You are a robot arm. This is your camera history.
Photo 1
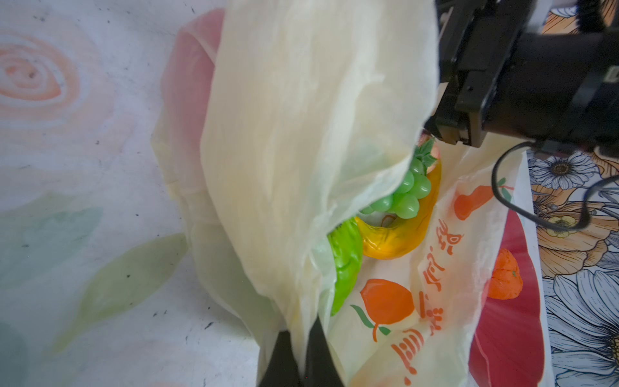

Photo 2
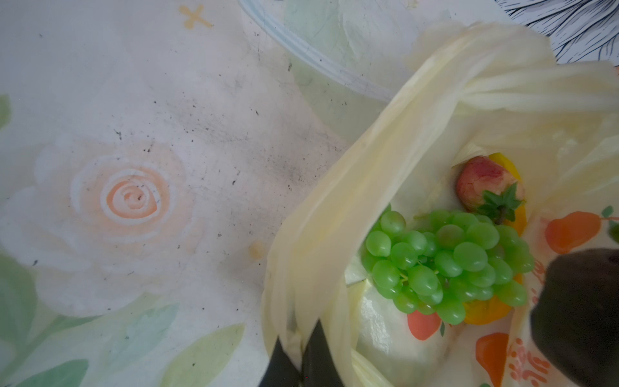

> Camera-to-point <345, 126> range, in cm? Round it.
approx. 20 centimeters
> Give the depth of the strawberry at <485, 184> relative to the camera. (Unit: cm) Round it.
approx. 20 centimeters
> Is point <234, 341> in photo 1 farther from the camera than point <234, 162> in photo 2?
no
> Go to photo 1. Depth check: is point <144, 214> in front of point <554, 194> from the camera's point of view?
yes
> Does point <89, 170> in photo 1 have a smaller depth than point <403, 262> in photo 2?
yes
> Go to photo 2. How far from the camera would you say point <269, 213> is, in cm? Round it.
approx. 16 centimeters
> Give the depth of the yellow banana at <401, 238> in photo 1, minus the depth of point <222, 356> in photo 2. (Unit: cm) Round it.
6 centimeters
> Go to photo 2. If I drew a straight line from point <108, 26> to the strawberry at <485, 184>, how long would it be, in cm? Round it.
approx. 32 centimeters
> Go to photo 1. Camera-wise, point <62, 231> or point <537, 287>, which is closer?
point <62, 231>
